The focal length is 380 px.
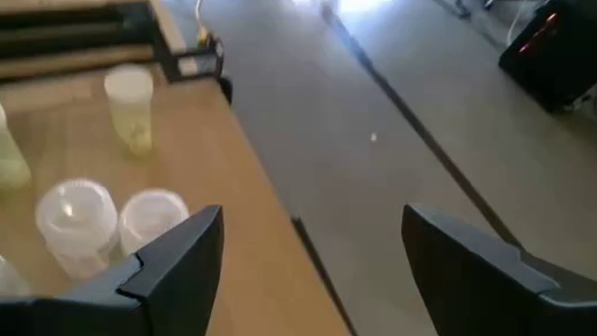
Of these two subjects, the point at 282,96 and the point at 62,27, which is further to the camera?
the point at 282,96

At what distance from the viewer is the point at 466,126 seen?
2.032 meters

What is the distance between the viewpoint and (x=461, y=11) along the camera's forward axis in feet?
9.100

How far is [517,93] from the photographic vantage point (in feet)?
7.715

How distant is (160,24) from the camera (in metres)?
0.528

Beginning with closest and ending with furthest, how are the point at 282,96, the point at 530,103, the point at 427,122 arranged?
the point at 282,96, the point at 427,122, the point at 530,103

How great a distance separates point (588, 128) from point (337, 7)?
5.614 feet

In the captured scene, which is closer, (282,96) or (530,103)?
(282,96)

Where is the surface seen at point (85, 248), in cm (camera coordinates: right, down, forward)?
(-9.5, 3.6, 16.4)

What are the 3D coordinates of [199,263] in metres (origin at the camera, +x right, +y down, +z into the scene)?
(-0.021, 0.021, 0.082)

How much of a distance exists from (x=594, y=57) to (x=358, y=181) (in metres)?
1.580

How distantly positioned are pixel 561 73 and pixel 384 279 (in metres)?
1.770

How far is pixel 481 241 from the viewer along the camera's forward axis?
0.081 meters

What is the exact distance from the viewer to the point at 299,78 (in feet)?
6.234

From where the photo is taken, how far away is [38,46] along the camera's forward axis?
1.496 feet

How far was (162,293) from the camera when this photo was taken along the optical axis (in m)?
0.063

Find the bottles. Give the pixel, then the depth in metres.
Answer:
(77,224), 0.163 metres

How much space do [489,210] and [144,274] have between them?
74.82 inches
